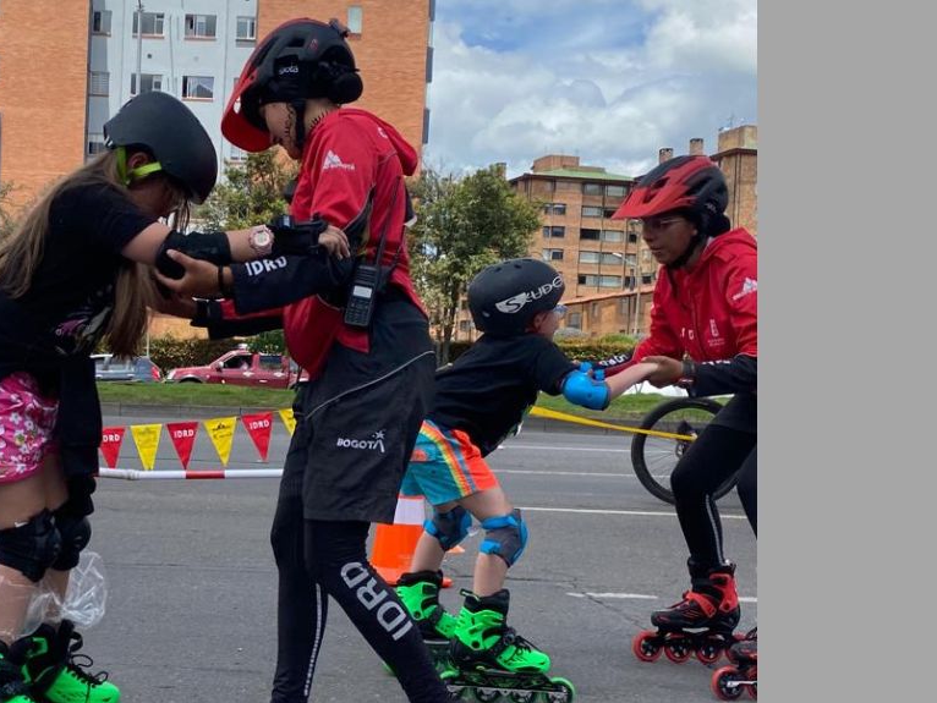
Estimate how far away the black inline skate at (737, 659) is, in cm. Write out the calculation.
Edges: (752, 627), (752, 699)
True size ≈ 25.4 cm
Size in the image = 699 - 627 = 72 px
Focal length ≈ 1170 px
Distance = focal length × true size / size in the image = 1170 × 25.4 / 72 = 412.8 cm
